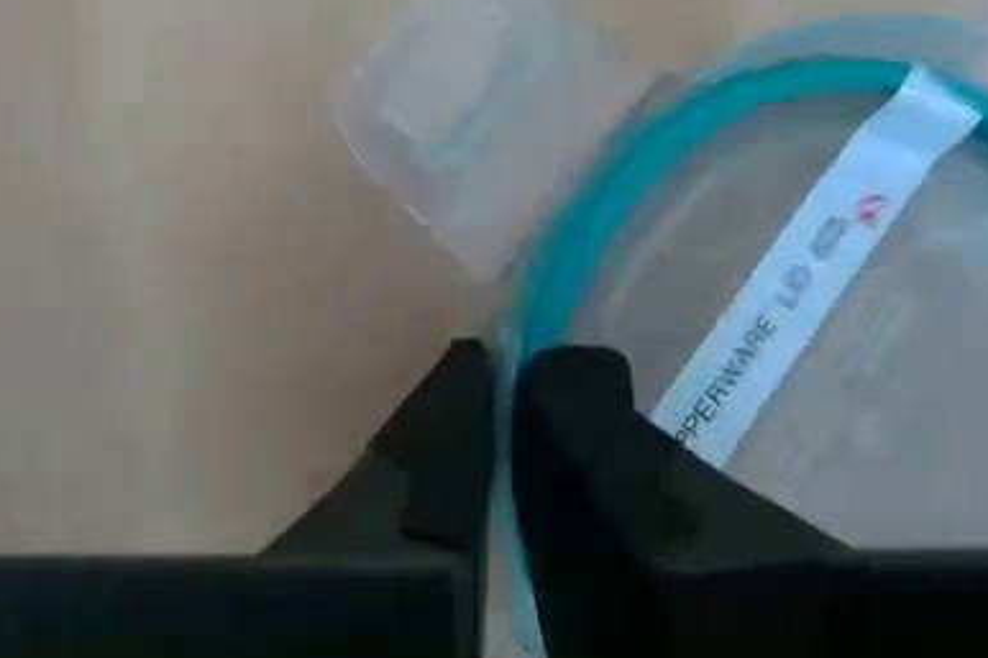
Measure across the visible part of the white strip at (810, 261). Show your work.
Actual span ≈ 1.2 cm
Edge pixels: (779, 238), (846, 288)
Apparent span = √((846 − 779)² + (288 − 238)²) = 84 px
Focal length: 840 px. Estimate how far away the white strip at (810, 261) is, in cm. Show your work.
Distance from the camera = focal length × actual span ÷ apparent span = 840 × 1.2 ÷ 84 = 12.0 cm
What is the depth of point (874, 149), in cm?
11.6
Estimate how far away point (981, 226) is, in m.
0.118
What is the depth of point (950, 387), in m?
0.117
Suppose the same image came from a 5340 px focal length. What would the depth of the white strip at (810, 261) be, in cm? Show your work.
Distance from the camera = focal length × actual span ÷ apparent span = 5340 × 1.2 ÷ 84 = 76.3 cm
